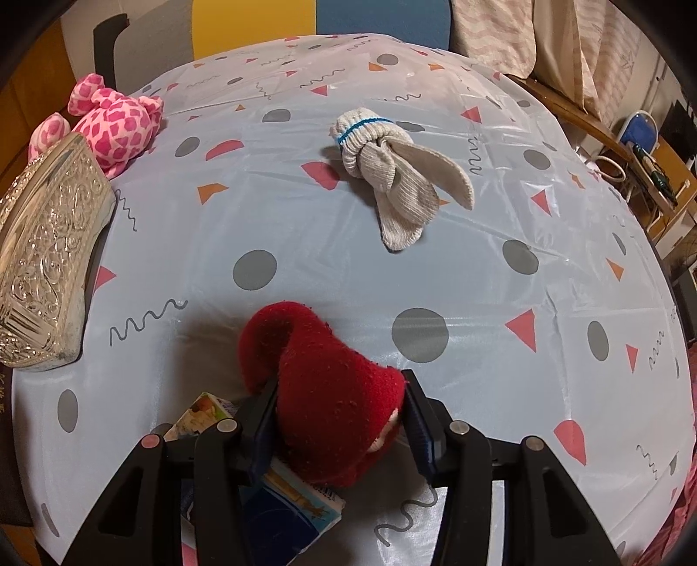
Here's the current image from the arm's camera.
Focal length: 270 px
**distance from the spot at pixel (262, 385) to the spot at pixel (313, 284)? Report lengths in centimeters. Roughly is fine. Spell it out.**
Six centimetres.

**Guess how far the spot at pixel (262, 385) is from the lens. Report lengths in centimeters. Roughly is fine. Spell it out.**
Twelve centimetres.

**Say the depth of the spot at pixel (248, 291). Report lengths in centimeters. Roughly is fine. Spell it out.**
Fourteen centimetres.

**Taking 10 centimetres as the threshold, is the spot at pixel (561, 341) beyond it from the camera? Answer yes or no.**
Yes.

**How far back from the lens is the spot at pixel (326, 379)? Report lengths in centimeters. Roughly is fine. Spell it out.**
Nine centimetres.

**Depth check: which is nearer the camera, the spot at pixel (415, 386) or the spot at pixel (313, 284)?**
The spot at pixel (415, 386).

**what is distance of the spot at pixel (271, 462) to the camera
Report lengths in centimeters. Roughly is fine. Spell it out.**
Nine centimetres.

